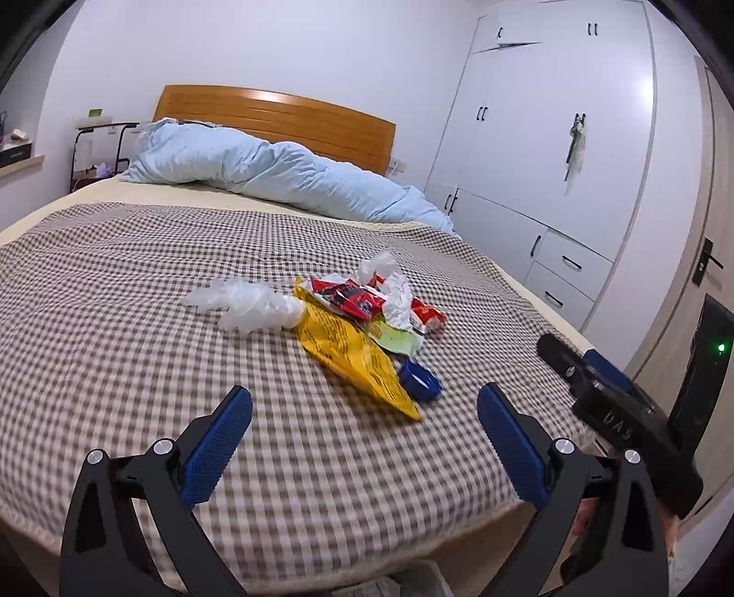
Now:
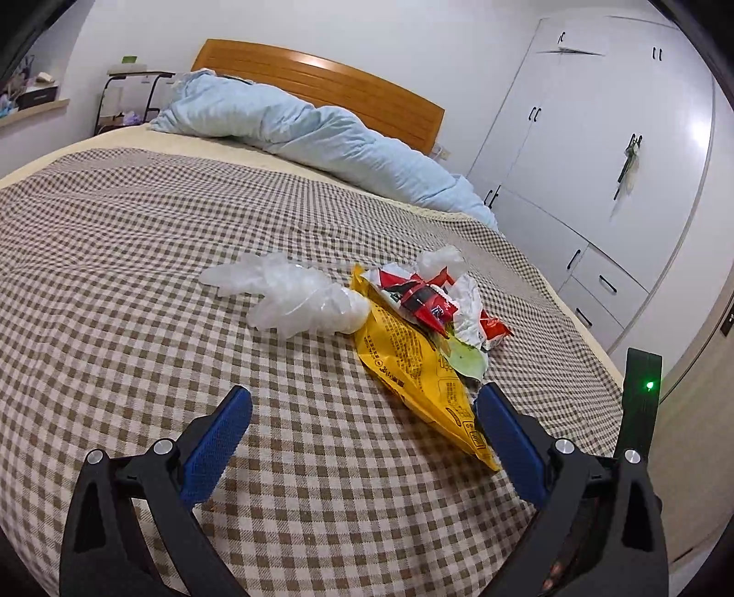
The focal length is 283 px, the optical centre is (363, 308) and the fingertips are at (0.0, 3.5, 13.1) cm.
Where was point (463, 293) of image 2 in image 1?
[392, 288]
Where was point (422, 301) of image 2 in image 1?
[347, 297]
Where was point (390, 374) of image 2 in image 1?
[323, 353]
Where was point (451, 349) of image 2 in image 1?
[382, 333]
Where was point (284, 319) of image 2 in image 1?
[241, 319]
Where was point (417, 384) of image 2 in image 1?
[345, 357]
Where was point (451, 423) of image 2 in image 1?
[374, 384]
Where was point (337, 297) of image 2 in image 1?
[275, 301]
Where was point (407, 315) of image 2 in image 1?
[335, 309]
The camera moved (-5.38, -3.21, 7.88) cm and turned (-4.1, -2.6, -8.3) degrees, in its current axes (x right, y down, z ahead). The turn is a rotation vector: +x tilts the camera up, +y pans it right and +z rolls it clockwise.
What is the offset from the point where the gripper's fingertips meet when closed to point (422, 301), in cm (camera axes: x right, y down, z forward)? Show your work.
In image 1: (347, 297)
Lens distortion: small
Without the rotation = (347, 297) rotated by (4.1, 2.6, 8.3) degrees = (363, 275)
Parallax in x = 363 - 422 = -59 px
Pixels from centre = 363 - 363 = 0 px
Depth = (focal length * move right - pixels from centre * move ahead) / parallax = (283 * (-5.38) - 0 * 7.88) / (-59) = (-1522.54 - 0) / (-59) = -1522.54 / (-59) = 25.8 cm
Right of the camera = (x - centre x) * depth / focal length = (422 - 363) * 25.8 / 283 = 5.4 cm
Down from the camera = (y - centre y) * depth / focal length = (301 - 308) * 25.8 / 283 = -0.6 cm
From the fingertips = (right, down, depth) - fingertips = (5.4, -0.6, 25.8) - (0.0, 3.5, 13.1) = (5.4, -4.1, 12.7) cm
If I closed now, would that point be between the fingertips? no
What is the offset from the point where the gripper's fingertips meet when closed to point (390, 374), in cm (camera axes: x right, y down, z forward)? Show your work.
In image 1: (323, 353)
Lens distortion: small
Without the rotation = (323, 353) rotated by (4.1, 2.6, 8.3) degrees = (332, 327)
Parallax in x = 332 - 390 = -58 px
Pixels from centre = 332 - 363 = -31 px
Depth = (focal length * move right - pixels from centre * move ahead) / parallax = (283 * (-5.38) - (-31) * 7.88) / (-58) = (-1522.54 - (-244.28)) / (-58) = -1278.26 / (-58) = 22.0 cm
Right of the camera = (x - centre x) * depth / focal length = (390 - 363) * 22.0 / 283 = 2.1 cm
Down from the camera = (y - centre y) * depth / focal length = (374 - 308) * 22.0 / 283 = 5.1 cm
From the fingertips = (right, down, depth) - fingertips = (2.1, 5.1, 22.0) - (0.0, 3.5, 13.1) = (2.1, 1.6, 8.9) cm
If I closed now, would that point be between the fingertips? no
